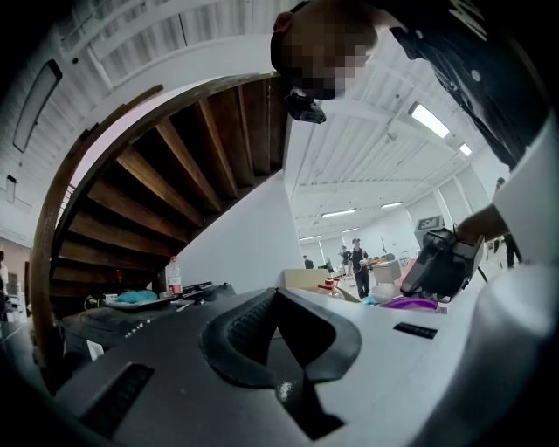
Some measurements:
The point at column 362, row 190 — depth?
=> 2.988 meters
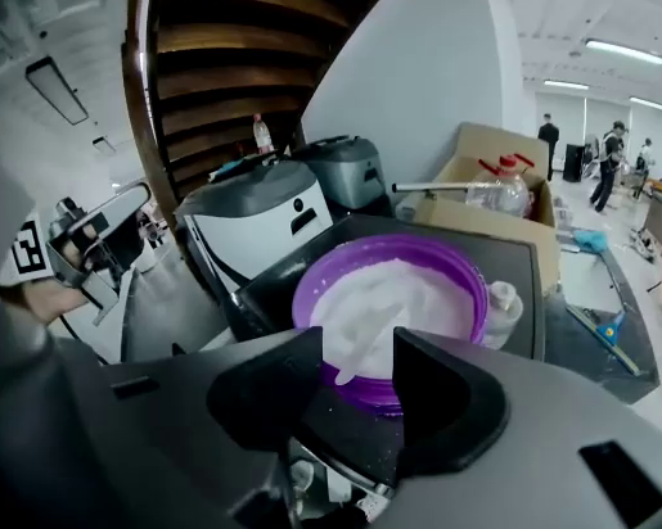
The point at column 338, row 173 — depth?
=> 1.039 meters
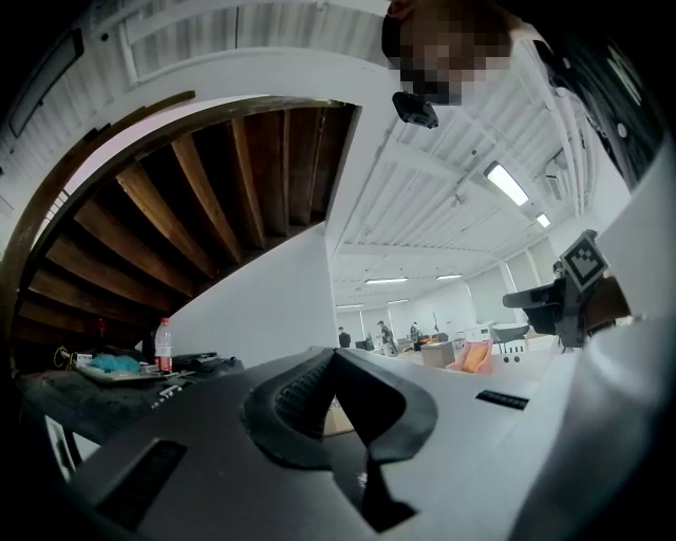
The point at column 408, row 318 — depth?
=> 5.156 meters
